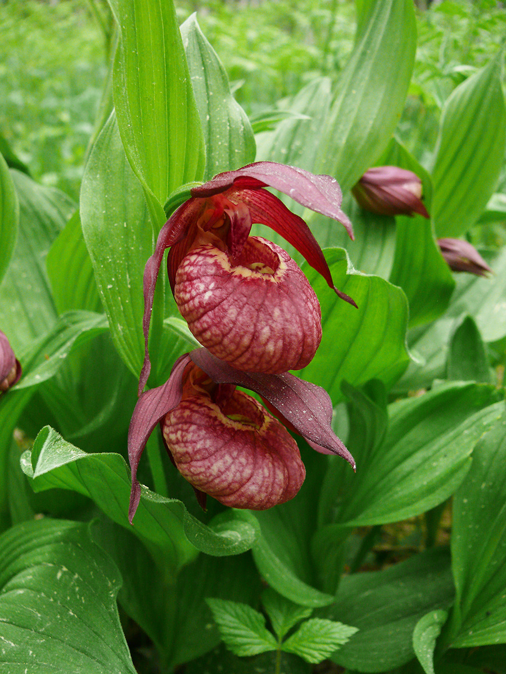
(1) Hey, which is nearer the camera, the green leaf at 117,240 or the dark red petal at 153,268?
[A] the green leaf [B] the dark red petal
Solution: B
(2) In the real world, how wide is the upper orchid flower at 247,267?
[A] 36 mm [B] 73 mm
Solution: B
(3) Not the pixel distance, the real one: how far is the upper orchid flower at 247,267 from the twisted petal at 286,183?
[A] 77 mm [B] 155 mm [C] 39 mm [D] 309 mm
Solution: C
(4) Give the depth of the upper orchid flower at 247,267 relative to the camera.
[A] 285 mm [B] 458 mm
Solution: A
